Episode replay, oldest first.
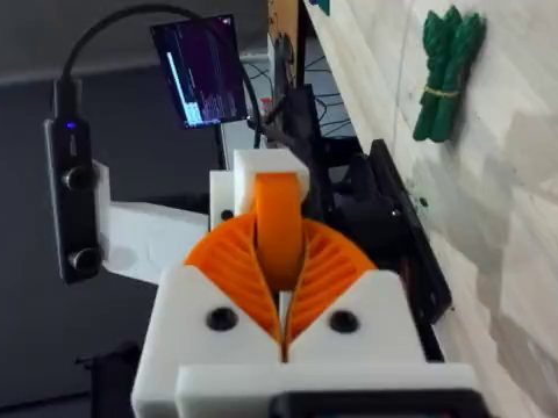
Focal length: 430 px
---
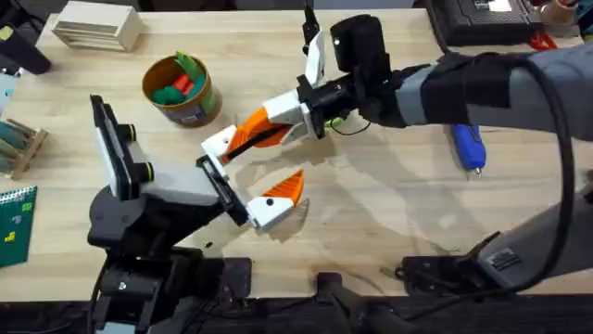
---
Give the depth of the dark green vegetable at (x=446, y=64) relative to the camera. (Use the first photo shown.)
29 cm

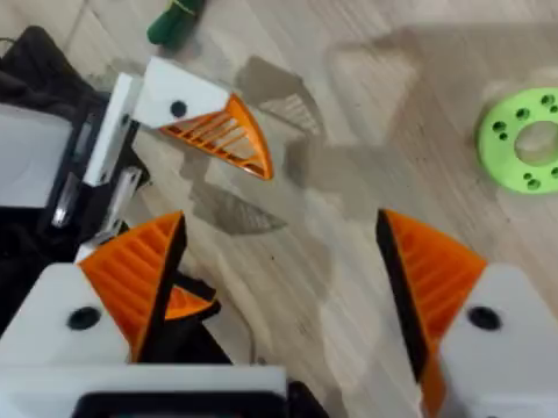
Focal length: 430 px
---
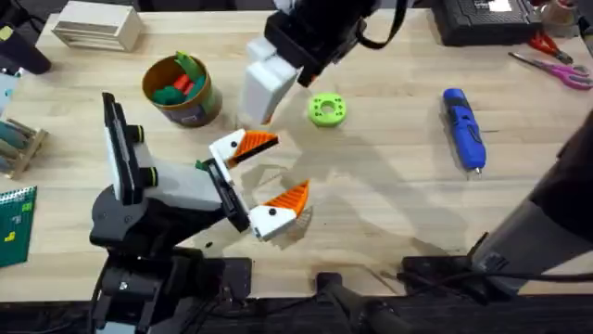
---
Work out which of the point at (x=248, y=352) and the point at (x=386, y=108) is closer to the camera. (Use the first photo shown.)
the point at (x=248, y=352)

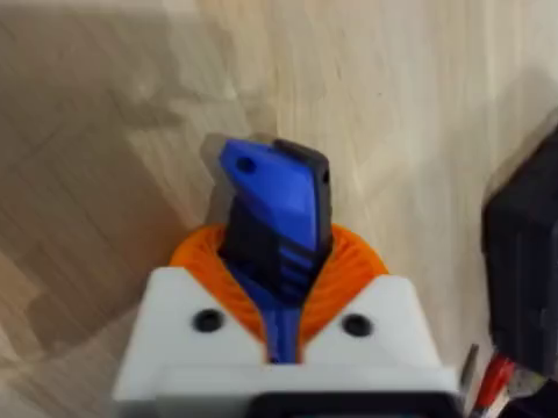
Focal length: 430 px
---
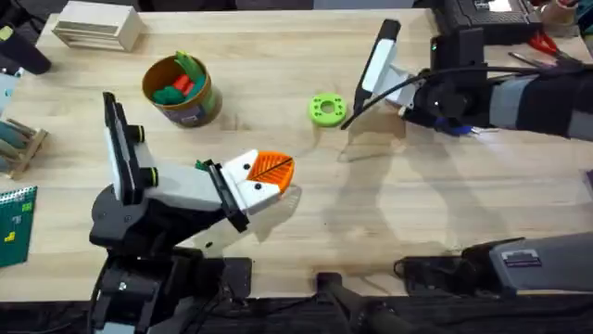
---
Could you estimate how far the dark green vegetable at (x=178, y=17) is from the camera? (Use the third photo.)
39 cm

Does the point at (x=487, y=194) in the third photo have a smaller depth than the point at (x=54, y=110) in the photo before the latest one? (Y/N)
N

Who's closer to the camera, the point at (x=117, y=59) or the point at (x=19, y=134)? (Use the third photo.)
the point at (x=19, y=134)

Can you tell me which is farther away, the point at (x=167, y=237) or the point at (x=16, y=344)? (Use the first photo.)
the point at (x=16, y=344)

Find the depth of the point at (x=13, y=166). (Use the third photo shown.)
23 cm

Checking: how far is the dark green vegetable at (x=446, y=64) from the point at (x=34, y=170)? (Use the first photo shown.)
350 cm

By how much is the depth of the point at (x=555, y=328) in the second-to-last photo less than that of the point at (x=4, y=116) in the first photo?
316 cm

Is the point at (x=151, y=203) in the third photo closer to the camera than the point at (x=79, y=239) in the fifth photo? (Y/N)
N

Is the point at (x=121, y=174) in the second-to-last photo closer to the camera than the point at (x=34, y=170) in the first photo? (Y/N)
Y

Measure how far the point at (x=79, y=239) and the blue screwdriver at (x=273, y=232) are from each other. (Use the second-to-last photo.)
7 cm

